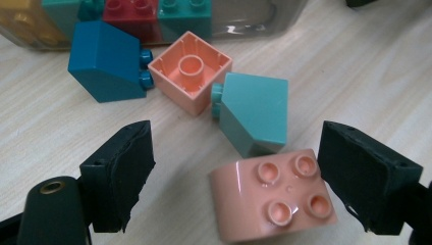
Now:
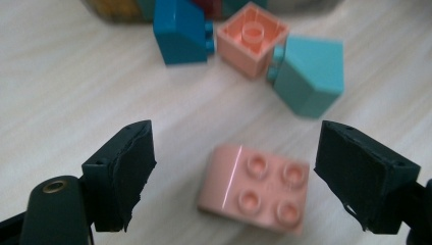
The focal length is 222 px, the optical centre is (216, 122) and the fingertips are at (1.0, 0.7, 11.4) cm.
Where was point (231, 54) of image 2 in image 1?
[169, 90]
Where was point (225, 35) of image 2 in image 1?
[158, 71]
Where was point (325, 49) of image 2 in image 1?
[267, 88]
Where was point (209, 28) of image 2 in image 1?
[147, 57]
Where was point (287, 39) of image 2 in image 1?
[225, 77]
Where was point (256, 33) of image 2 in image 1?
[194, 67]
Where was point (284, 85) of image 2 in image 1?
[227, 126]
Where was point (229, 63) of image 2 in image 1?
[169, 97]
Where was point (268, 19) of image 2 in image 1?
[209, 51]
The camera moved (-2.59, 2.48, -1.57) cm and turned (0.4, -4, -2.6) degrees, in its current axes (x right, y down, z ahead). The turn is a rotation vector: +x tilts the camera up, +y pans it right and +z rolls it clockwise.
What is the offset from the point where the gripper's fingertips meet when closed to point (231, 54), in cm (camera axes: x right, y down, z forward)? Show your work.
Same point in image 1: (169, 90)
Lens distortion: small
With the camera's turn undone = (169, 90) rotated by (-0.4, 4, 2.6) degrees = (186, 90)
Shift in x = 186 - 231 = -45 px
Pixels from centre = 186 - 216 = -30 px
Depth = (focal length · move right - pixels from centre · move ahead) / shift = (222 · (-2.59) - (-30) · (-1.57)) / (-45) = (-574.98 - 47.1) / (-45) = -622.08 / (-45) = 13.8 cm
Right of the camera = (x - centre x) · depth / focal length = (231 - 216) · 13.8 / 222 = 0.9 cm
Down from the camera = (y - centre y) · depth / focal length = (54 - 122) · 13.8 / 222 = -4.2 cm
From the fingertips = (right, down, depth) - fingertips = (0.9, -4.2, 13.8) - (1.0, 0.7, 11.4) = (-0.1, -4.9, 2.4) cm
Between the fingers? no
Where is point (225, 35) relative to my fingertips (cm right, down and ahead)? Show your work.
Same point in image 1: (158, 71)
Lens distortion: small
With the camera's turn undone = (158, 71) rotated by (-0.4, 4, 2.6) degrees = (177, 71)
Shift in x = 177 - 225 = -48 px
Pixels from centre = 177 - 216 = -39 px
Depth = (focal length · move right - pixels from centre · move ahead) / shift = (222 · (-2.59) - (-39) · (-1.57)) / (-48) = (-574.98 - 61.23) / (-48) = -636.21 / (-48) = 13.3 cm
Right of the camera = (x - centre x) · depth / focal length = (225 - 216) · 13.3 / 222 = 0.5 cm
Down from the camera = (y - centre y) · depth / focal length = (35 - 122) · 13.3 / 222 = -5.2 cm
From the fingertips = (right, down, depth) - fingertips = (0.5, -5.2, 13.3) - (1.0, 0.7, 11.4) = (-0.5, -5.9, 1.9) cm
Between the fingers? no
